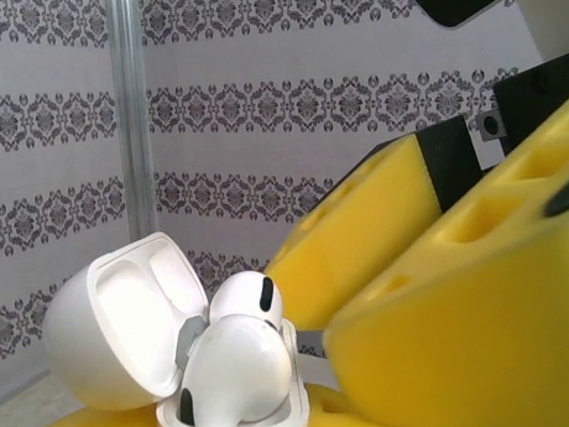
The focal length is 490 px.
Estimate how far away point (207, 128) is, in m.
0.748
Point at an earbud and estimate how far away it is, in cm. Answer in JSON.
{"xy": [236, 375], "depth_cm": 6.6}
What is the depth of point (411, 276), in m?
0.067
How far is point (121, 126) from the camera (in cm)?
79.3
